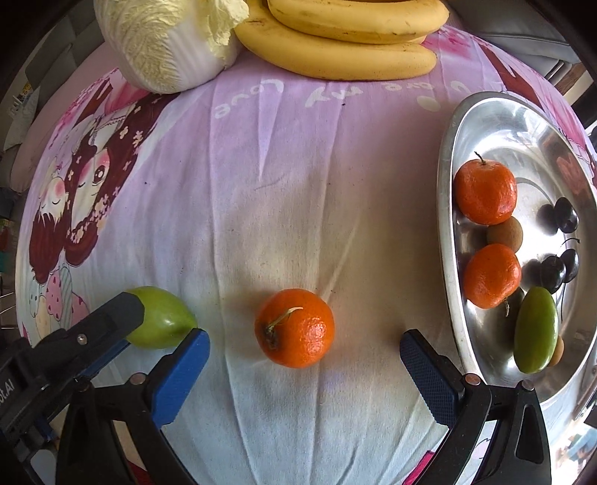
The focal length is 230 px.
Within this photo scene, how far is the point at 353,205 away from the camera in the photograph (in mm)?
121

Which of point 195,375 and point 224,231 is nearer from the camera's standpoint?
point 195,375

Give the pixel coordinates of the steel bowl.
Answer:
[453,208]

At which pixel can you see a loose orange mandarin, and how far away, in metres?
(294, 333), 0.091 metres

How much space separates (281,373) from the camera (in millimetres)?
115

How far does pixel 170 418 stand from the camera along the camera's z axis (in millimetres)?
59

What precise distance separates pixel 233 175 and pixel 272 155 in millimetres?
27

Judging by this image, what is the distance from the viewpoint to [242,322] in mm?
122

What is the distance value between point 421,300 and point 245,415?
12.4 centimetres

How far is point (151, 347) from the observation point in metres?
0.106

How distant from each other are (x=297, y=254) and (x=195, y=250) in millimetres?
63

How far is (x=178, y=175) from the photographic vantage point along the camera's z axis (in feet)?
0.444

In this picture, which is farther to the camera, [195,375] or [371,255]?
[371,255]

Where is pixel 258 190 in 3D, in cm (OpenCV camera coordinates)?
(-2.6, -4.3, 12.8)

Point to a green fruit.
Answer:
(535, 339)

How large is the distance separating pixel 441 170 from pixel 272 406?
0.506 feet

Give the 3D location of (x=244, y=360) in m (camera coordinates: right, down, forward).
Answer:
(-0.033, 0.055, 0.119)

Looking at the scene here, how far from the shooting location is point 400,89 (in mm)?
125

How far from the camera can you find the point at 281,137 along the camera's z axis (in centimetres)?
12.9
